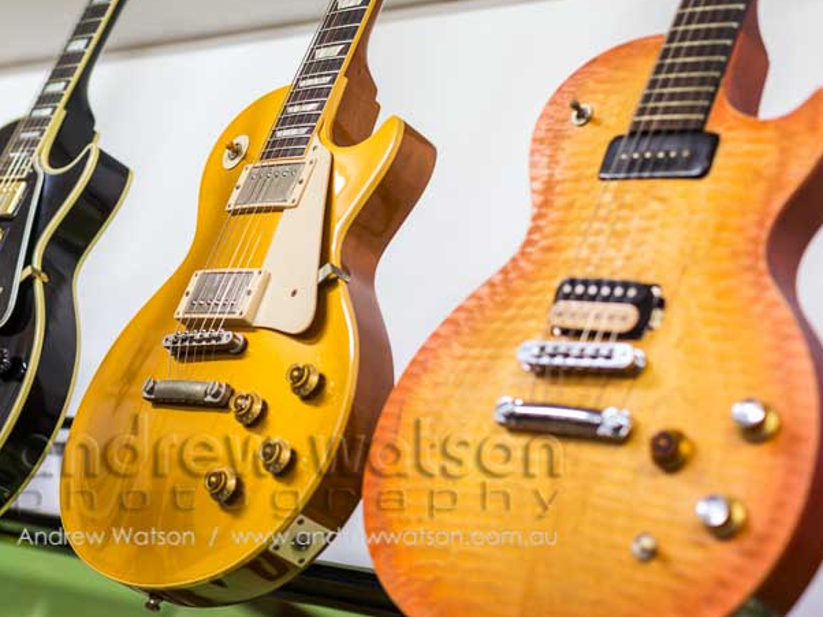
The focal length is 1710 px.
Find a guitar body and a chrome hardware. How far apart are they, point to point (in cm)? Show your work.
Guitar body: pixel (193, 442), depth ≈ 137.0 cm
Chrome hardware: pixel (563, 420), depth ≈ 119.1 cm
Gap in the image plane ≈ 26.5 cm
Depth gap = 137.0 - 119.1 = 17.9 cm
Total distance = √(gap in the image plane² + depth gap²) = √(26.5² + 17.9²) = 32.0 cm
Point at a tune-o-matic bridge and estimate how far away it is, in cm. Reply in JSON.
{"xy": [581, 357], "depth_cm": 121.0}
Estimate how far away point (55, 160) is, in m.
1.710
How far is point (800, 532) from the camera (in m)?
1.107
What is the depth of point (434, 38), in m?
1.864
